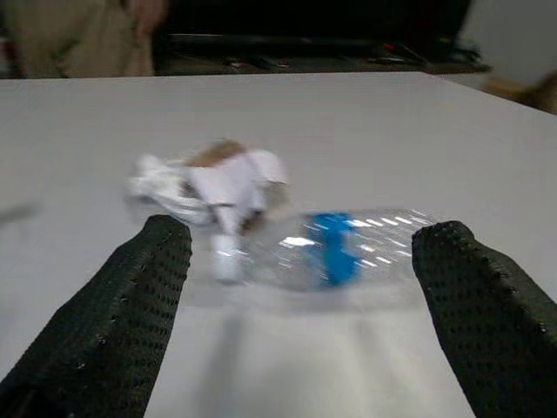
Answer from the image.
Find the distance between the surface at <263, 357> and the camera. (in mm)
Answer: 193 mm
Of the bottle seen at <340, 247> and the surface at <52, 37>, which one is farther from the camera?
Answer: The surface at <52, 37>
Between the surface at <52, 37> and the bottle seen at <340, 247>, how far is it? (in mm)
Answer: 1004 mm
Tell me the depth offset from the surface at <445, 336> to the surface at <258, 159>. (in mm)
Answer: 212 mm
